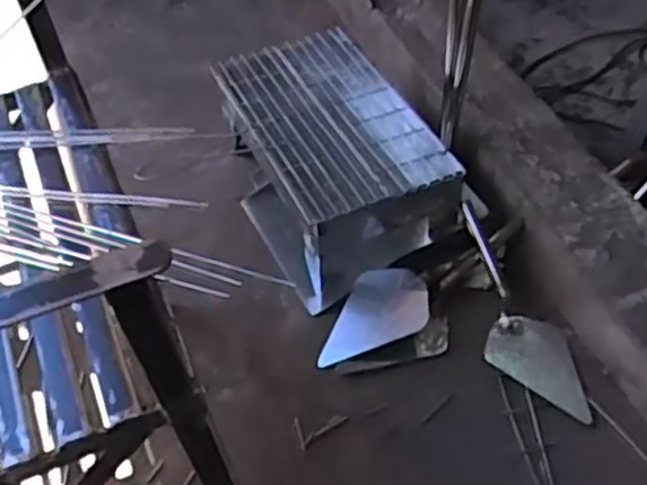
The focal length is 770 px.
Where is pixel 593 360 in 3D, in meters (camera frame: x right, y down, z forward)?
(0.357, 0.156, 1.024)

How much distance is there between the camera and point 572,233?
3.464 feet

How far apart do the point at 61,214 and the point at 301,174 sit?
0.418 metres

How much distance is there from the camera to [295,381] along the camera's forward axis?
3.326 feet

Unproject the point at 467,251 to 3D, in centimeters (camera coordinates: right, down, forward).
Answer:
(20.6, 1.3, 110.7)

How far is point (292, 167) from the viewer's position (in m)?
1.038

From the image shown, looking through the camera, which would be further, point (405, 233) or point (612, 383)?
point (405, 233)

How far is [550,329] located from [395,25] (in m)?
0.608

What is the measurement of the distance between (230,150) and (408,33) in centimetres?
36.8

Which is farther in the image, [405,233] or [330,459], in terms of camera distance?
[405,233]

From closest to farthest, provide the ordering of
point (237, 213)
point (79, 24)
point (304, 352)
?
point (304, 352) < point (237, 213) < point (79, 24)

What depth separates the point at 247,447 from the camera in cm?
94.5

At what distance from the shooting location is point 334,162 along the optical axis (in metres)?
1.058

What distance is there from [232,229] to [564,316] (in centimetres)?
51.3

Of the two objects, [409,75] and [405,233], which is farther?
[409,75]

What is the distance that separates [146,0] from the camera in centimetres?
162.6

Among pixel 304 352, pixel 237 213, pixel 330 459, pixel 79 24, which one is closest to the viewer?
pixel 330 459

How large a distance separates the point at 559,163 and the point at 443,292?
26.5 centimetres

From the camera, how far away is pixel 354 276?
111.7cm

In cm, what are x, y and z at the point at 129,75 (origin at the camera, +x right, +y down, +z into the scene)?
(-35.8, -30.8, 141.9)

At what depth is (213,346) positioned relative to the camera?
1039mm

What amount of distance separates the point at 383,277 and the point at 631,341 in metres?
0.328

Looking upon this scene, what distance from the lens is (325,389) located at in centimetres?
101.0
